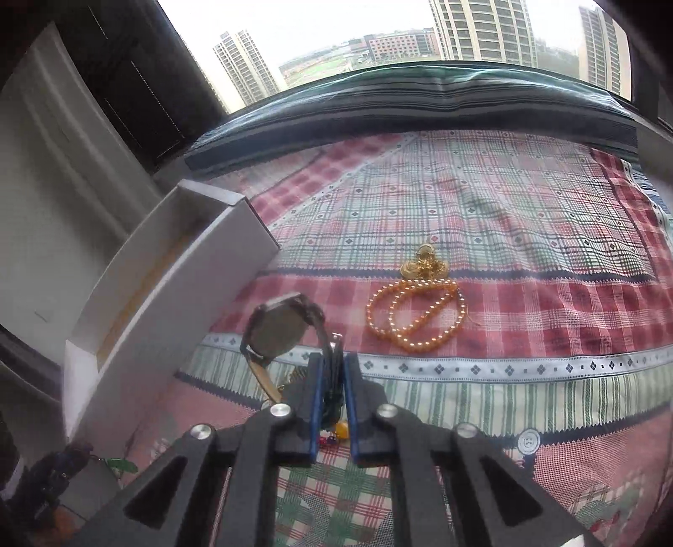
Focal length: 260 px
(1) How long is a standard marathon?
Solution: About 42.2 kilometres
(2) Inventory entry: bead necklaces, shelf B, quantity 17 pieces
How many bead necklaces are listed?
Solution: The inventory lists 17 bead necklaces.
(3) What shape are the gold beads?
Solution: Small and round
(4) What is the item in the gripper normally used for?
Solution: Telling the time
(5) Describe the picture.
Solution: A robot gripper holds a wristwatch above a patchwork cloth, with a gold beaded necklace and an open white box nearby and tall buildings outside the window.
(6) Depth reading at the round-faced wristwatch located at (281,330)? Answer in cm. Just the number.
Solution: 16.0
